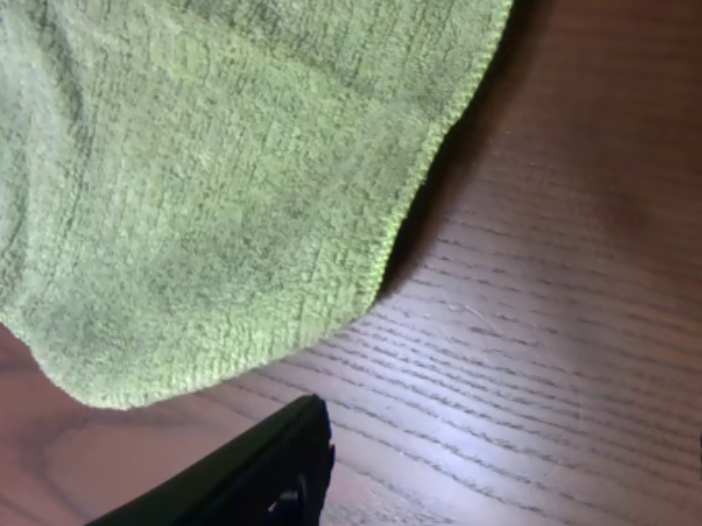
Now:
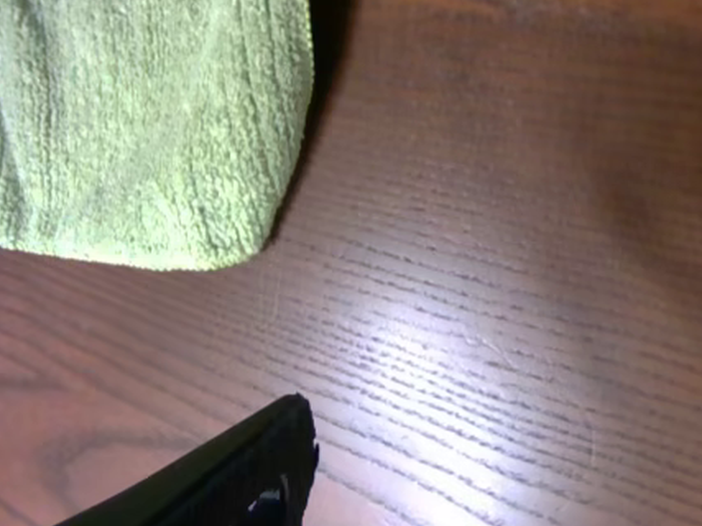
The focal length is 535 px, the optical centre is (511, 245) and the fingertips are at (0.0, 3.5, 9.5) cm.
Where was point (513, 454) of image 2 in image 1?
[499, 421]
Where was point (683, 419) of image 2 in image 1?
[671, 381]
